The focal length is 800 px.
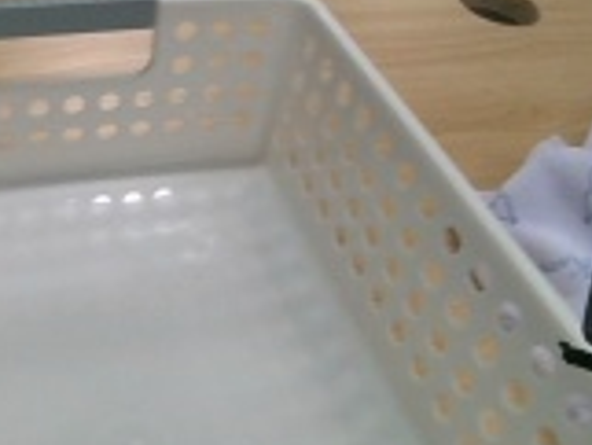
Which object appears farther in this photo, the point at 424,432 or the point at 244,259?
the point at 244,259

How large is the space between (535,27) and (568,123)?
0.315ft

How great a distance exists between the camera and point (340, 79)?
31.1 cm

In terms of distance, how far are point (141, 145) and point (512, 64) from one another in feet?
0.79

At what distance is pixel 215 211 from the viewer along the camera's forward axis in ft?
1.13

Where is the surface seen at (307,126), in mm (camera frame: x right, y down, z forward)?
(3, -39, 333)

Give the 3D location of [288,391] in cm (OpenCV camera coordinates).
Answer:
(-0.4, 5.9, 29.1)

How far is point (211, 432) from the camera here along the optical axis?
0.892 ft

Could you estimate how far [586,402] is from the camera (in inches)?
8.99

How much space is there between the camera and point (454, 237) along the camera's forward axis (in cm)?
26.5

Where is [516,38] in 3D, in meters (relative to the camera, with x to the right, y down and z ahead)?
(0.127, -0.110, 0.507)

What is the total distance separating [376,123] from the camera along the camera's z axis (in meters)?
0.29

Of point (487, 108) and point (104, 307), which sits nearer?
point (104, 307)

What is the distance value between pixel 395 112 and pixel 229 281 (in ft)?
0.30

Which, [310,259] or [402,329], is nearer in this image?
[402,329]

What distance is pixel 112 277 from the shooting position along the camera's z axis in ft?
1.00

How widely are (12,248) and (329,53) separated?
14.5cm

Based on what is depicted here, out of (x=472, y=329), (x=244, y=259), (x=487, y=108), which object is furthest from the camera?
(x=487, y=108)

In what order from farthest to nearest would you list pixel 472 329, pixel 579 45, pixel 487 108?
pixel 579 45 → pixel 487 108 → pixel 472 329

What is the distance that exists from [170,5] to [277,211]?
0.10 meters

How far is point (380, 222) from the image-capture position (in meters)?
0.30

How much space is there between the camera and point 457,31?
0.50 m

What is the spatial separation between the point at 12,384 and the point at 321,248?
0.13 metres
